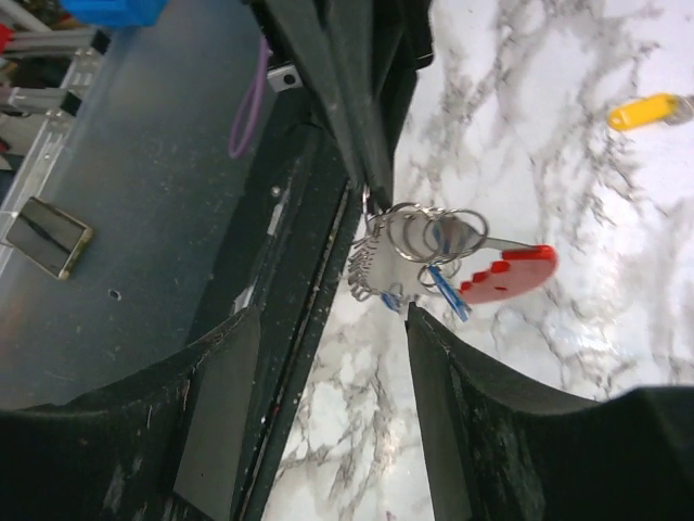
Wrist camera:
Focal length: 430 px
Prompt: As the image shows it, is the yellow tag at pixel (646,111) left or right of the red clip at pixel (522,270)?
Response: right

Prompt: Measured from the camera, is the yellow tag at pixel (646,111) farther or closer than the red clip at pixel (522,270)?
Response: farther

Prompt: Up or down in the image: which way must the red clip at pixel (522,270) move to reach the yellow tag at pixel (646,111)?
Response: up

